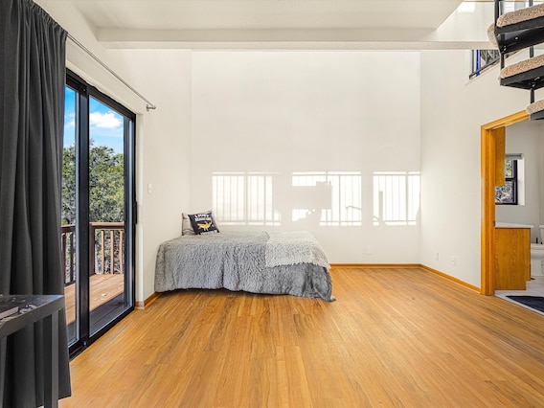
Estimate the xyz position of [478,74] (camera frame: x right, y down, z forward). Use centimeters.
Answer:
(256, -161, 403)

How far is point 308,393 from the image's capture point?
1.90 metres

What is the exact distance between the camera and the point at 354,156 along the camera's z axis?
550cm

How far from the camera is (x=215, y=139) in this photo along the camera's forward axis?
551cm

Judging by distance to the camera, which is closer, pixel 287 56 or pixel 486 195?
pixel 486 195

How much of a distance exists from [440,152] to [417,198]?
0.92m

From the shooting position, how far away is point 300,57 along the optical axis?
550 centimetres

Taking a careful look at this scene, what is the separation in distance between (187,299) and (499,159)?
4.08 m

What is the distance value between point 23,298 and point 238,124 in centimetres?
456

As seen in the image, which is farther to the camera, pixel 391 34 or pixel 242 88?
pixel 242 88

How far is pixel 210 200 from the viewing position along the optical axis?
217 inches

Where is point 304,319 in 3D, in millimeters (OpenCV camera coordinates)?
(307, 1104, 3096)

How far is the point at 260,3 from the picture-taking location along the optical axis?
230 centimetres

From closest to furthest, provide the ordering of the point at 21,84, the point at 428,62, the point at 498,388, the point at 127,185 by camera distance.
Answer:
the point at 21,84, the point at 498,388, the point at 127,185, the point at 428,62

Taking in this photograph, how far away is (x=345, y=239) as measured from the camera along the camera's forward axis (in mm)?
5488

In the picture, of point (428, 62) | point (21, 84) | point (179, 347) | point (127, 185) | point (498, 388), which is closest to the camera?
point (21, 84)

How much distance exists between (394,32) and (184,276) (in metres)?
3.37

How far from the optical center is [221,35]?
267cm

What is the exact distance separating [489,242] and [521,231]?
55 cm

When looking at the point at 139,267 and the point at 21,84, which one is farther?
the point at 139,267

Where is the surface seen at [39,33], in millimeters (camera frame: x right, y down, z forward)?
(-1260, -928, 1747)

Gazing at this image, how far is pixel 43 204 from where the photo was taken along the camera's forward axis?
1753mm

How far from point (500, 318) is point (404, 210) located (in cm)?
259
